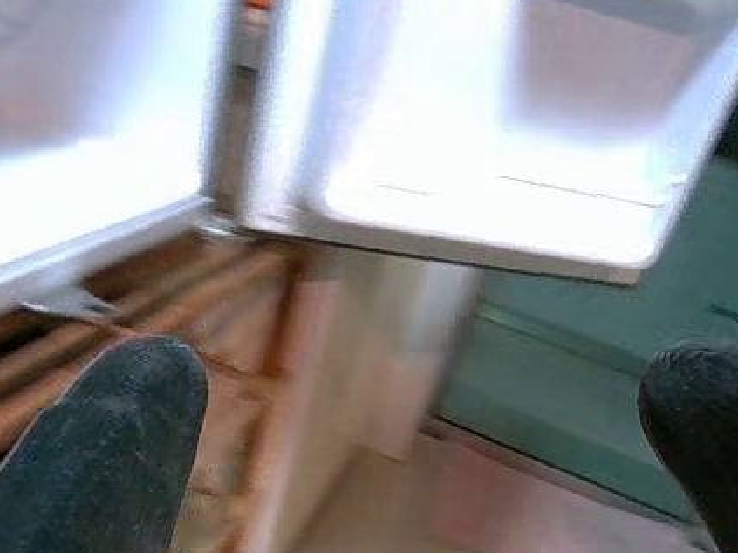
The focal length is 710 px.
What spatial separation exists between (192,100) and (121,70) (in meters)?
0.060

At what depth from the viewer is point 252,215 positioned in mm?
594

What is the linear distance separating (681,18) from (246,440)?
58.1 centimetres

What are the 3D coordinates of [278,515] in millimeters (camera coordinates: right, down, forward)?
(-114, 298, 873)

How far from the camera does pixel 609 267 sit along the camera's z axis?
65.0 cm

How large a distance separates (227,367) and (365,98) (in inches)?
12.73

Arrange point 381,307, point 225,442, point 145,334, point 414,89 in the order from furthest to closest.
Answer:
point 381,307, point 225,442, point 414,89, point 145,334

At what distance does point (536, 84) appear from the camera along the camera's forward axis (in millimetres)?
594

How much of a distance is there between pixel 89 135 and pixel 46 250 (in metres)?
0.142

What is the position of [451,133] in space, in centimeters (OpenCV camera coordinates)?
(6.7, -11.8, 59.7)

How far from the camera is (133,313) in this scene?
1.513 ft

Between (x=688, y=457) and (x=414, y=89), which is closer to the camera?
(x=688, y=457)

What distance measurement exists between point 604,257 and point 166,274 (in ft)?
1.220

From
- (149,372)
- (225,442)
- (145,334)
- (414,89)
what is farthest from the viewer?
(225,442)

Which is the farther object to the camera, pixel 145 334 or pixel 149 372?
pixel 145 334

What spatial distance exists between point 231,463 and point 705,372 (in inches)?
29.42

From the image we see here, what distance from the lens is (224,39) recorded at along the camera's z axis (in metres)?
0.582

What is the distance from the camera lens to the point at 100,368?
84 millimetres

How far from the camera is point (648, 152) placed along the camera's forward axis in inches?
25.18

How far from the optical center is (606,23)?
57.6 cm

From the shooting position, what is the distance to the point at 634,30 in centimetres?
58.3

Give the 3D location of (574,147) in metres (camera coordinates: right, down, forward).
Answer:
(0.178, -0.112, 0.625)
